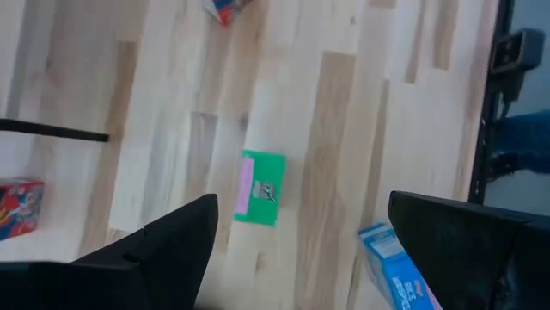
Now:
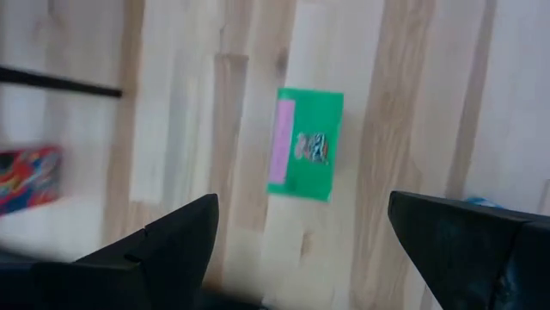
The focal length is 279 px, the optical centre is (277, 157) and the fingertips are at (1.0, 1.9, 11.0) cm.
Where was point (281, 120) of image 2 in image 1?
[244, 171]
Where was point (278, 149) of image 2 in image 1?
[242, 190]
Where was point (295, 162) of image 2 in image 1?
[253, 200]
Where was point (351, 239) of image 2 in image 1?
[294, 258]
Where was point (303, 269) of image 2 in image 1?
[257, 283]
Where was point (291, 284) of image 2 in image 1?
[248, 297]
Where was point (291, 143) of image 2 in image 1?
[251, 187]
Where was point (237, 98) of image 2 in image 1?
[208, 147]
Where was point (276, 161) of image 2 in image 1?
[240, 198]
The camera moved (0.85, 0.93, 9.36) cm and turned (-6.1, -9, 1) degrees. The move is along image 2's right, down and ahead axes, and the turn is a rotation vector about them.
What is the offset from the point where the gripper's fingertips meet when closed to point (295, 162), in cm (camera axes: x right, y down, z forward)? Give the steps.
Match in image 1: (253, 200)
Lens distortion: small
Without the rotation = (253, 200) rotated by (6.1, 9, -1) degrees = (297, 170)
Disparity in y = 170 - 162 = 8 px, too small to triangulate
Depth by eye ≈ 18.3 cm
Right of the camera = (x - centre x) * depth / focal length = (295 - 277) * 18.3 / 279 = 1.2 cm
Down from the camera = (y - centre y) * depth / focal length = (162 - 157) * 18.3 / 279 = 0.3 cm
From the fingertips = (right, down, depth) - fingertips = (1.2, 0.3, 18.3) - (1.0, 1.9, 11.0) = (0.2, -1.6, 7.3) cm
Would the fingertips close on that exact spot? no
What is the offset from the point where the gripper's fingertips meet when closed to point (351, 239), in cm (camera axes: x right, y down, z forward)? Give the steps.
Match in image 1: (294, 258)
Lens distortion: small, but the shift is too small to rely on once the turn is undone
Depth by eye ≈ 30.4 cm
Right of the camera = (x - centre x) * depth / focal length = (351 - 277) * 30.4 / 279 = 8.1 cm
Down from the camera = (y - centre y) * depth / focal length = (239 - 157) * 30.4 / 279 = 8.9 cm
From the fingertips = (right, down, depth) - fingertips = (8.1, 8.9, 30.4) - (1.0, 1.9, 11.0) = (7.1, 7.0, 19.4) cm
Would the fingertips close on that exact spot? no
